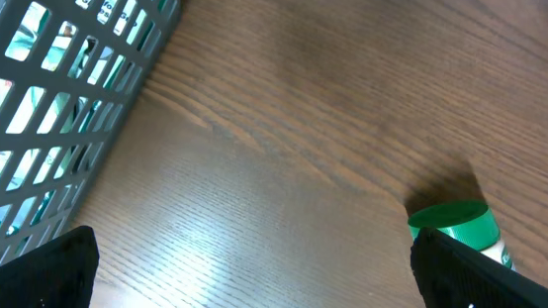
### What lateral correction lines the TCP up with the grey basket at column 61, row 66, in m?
left: 0.11

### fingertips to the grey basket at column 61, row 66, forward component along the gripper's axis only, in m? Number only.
0.11

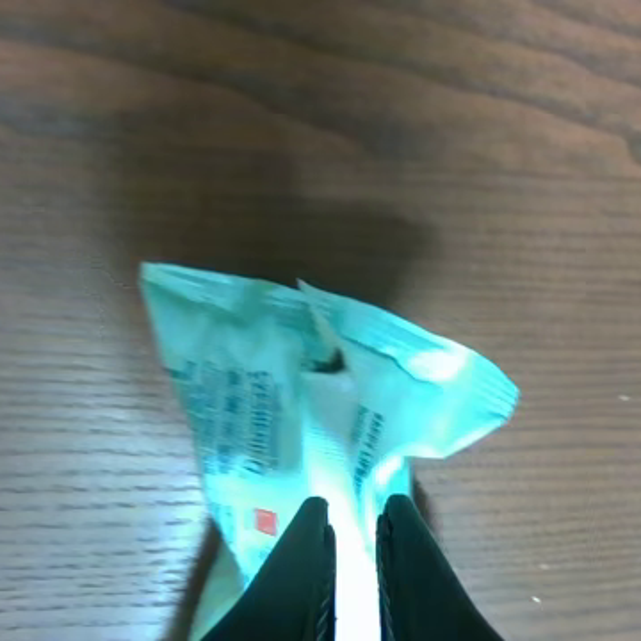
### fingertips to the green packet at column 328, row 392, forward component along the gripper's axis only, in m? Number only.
0.03

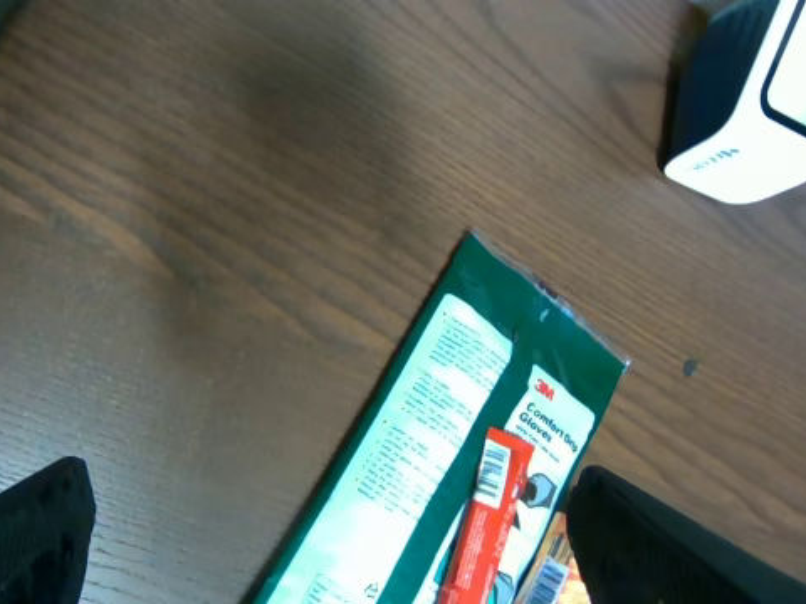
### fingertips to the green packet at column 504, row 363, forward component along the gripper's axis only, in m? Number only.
0.19

